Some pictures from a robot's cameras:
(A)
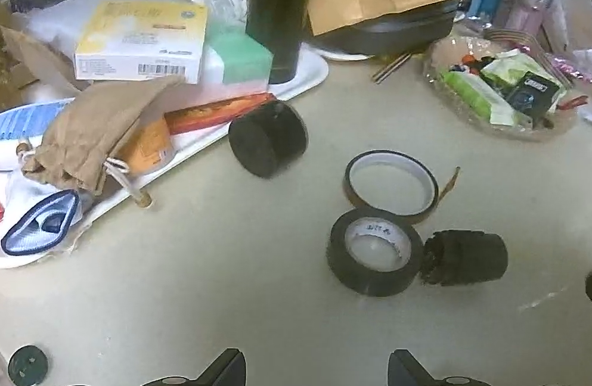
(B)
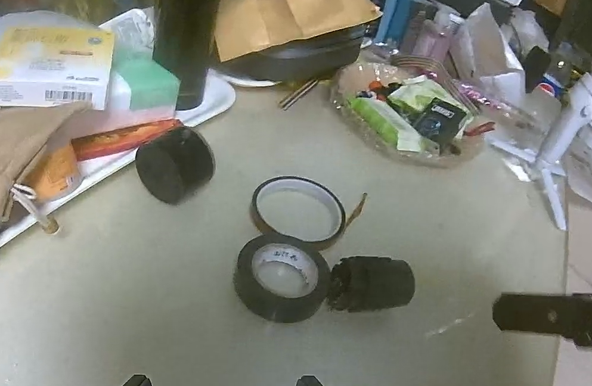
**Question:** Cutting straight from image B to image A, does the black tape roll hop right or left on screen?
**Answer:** right

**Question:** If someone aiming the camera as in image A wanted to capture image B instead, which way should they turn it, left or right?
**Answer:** right

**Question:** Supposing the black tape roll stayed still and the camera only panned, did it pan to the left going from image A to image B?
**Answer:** no

